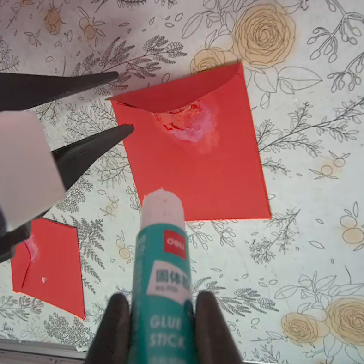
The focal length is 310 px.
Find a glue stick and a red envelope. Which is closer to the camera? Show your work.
Glue stick: pixel (161, 248), depth: about 8.8 cm
Red envelope: pixel (195, 163), depth: about 24.2 cm
Compare the depths: 8.8 < 24.2
Closer: glue stick
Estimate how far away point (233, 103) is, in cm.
21.7
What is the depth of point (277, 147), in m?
0.211
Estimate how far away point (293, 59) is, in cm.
19.3
